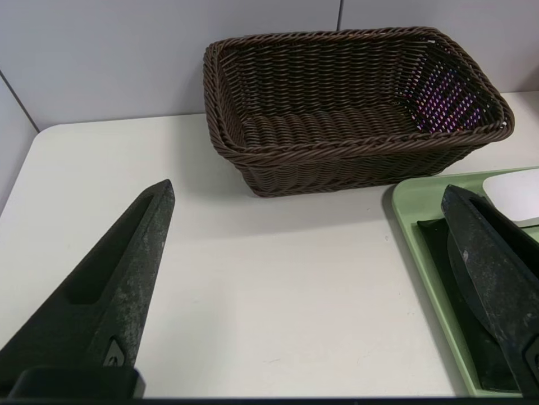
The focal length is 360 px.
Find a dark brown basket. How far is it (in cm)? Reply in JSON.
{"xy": [348, 108], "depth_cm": 49.3}
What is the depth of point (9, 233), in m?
0.378
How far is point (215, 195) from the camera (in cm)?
41.4
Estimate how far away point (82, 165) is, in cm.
44.1
